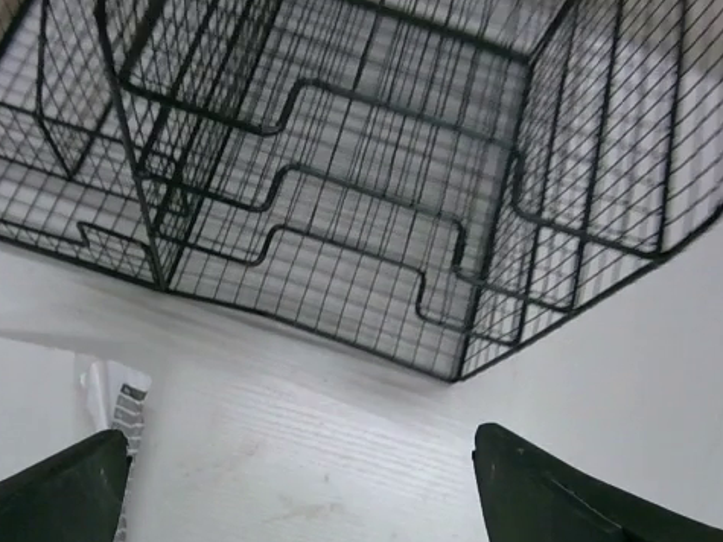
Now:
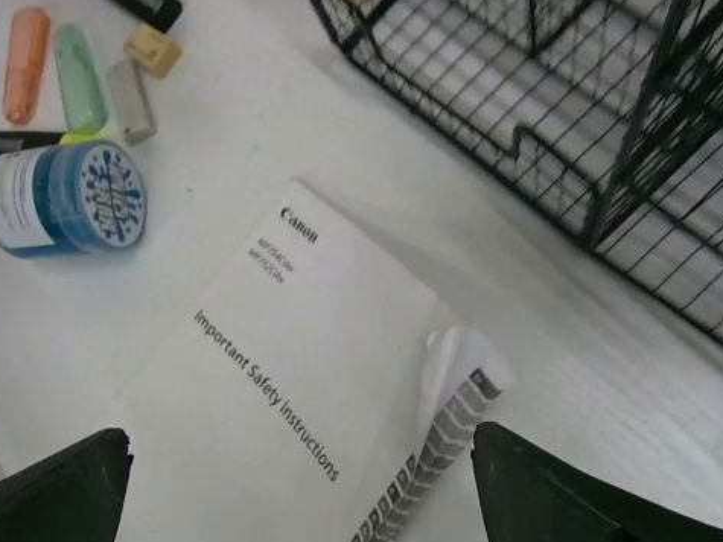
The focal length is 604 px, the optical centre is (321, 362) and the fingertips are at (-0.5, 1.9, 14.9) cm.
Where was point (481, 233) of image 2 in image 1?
[88, 305]
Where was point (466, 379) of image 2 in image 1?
[119, 394]
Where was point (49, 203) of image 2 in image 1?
out of view
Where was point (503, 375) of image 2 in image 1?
[142, 381]
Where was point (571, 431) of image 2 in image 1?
[208, 408]
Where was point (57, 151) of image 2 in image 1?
out of view
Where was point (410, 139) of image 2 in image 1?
[1, 258]
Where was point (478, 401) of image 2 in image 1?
[134, 404]
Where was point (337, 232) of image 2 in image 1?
out of view
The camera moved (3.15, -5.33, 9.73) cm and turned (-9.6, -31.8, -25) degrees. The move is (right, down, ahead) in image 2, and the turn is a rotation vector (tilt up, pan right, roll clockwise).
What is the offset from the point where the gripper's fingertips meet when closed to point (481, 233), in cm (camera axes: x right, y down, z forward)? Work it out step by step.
Same point in image 1: (88, 305)
Lens distortion: small
Without the rotation = (88, 305) rotated by (9.6, 31.8, 25) degrees = (492, 184)
Shift in y = 184 - 233 = -49 px
Pixels from centre = 184 - 362 = -178 px
Depth = (focal length * move down - pixels from centre * move ahead) / shift = (604 * (-5.33) - (-178) * 9.73) / (-49) = (-3219.32 - (-1731.94)) / (-49) = -1487.38 / (-49) = 30.4 cm
Right of the camera = (x - centre x) * depth / focal length = (481 - 321) * 30.4 / 604 = 8.1 cm
Down from the camera = (y - centre y) * depth / focal length = (233 - 362) * 30.4 / 604 = -6.5 cm
From the fingertips = (right, down, depth) - fingertips = (8.1, -6.5, 30.4) - (-0.5, 1.9, 14.9) = (8.6, -8.4, 15.5) cm
Would closing now pinch that exact spot? no
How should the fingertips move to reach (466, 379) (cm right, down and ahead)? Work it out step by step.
Same point in image 1: (119, 394)
Lens distortion: small
Without the rotation = (119, 394) rotated by (9.6, 31.8, 25) degrees = (482, 279)
Shift in y = 279 - 379 = -100 px
Pixels from centre = 279 - 362 = -83 px
Depth = (focal length * move down - pixels from centre * move ahead) / shift = (604 * (-5.33) - (-83) * 9.73) / (-100) = (-3219.32 - (-807.59)) / (-100) = -2411.73 / (-100) = 24.1 cm
Right of the camera = (x - centre x) * depth / focal length = (466 - 321) * 24.1 / 604 = 5.8 cm
Down from the camera = (y - centre y) * depth / focal length = (379 - 362) * 24.1 / 604 = 0.7 cm
From the fingertips = (right, down, depth) - fingertips = (5.8, 0.7, 24.1) - (-0.5, 1.9, 14.9) = (6.3, -1.2, 9.2) cm
Would closing now pinch that exact spot? no
